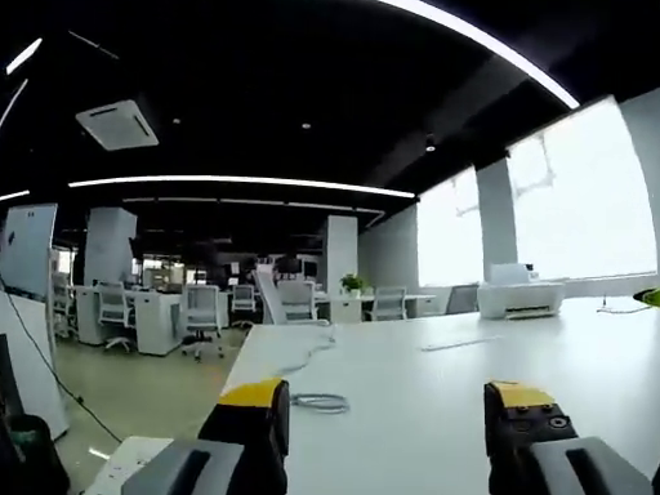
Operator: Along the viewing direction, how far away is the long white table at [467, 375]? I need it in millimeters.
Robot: 386 mm or so.
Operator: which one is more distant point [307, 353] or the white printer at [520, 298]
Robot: Farther: the white printer at [520, 298]
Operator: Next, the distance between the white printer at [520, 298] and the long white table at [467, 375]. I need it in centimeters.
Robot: approx 88.6 cm
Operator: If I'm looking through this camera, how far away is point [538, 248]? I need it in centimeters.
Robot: Close to 243.6 cm.
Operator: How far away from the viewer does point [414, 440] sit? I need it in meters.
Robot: Point [414, 440] sits about 0.214 m away.
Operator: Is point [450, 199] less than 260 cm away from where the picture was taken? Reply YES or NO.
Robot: NO
